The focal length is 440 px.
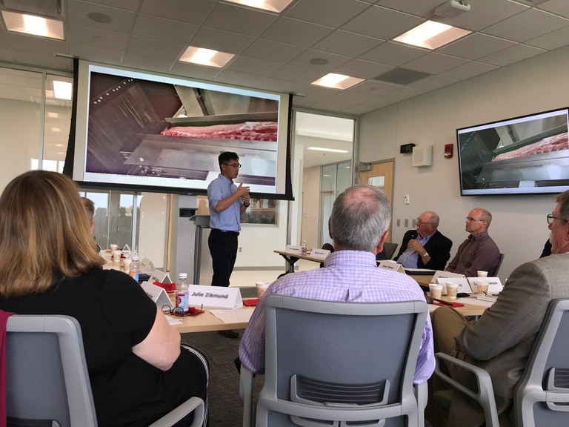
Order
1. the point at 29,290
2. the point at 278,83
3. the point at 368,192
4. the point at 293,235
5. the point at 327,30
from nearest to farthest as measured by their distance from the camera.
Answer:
the point at 29,290
the point at 368,192
the point at 327,30
the point at 278,83
the point at 293,235

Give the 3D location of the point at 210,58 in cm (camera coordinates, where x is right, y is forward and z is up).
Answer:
(-97, 577, 203)

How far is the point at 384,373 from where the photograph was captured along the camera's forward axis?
1.18 meters

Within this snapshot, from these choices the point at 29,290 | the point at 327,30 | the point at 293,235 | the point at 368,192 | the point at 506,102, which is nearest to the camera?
the point at 29,290

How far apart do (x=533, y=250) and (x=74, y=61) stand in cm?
611

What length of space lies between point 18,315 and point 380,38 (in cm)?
464

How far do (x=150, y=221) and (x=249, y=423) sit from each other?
5767 millimetres

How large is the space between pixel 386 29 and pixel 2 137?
5263 millimetres

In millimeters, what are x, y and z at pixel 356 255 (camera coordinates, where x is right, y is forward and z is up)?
(215, 1308, -125)

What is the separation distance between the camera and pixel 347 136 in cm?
849

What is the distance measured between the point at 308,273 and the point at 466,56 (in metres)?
4.81

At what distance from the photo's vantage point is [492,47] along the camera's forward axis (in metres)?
4.84

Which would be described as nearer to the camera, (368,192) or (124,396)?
(124,396)

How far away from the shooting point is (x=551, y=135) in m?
4.69

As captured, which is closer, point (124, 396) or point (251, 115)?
point (124, 396)

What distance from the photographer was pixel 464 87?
596 centimetres

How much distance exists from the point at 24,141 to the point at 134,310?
20.0ft

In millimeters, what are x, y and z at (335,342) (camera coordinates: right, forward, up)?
(129, 1113, -326)

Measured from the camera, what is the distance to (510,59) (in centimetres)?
516

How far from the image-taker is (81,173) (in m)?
5.93

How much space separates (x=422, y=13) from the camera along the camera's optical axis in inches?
163

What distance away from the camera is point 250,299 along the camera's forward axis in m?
2.25

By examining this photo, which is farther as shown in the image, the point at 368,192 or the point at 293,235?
the point at 293,235
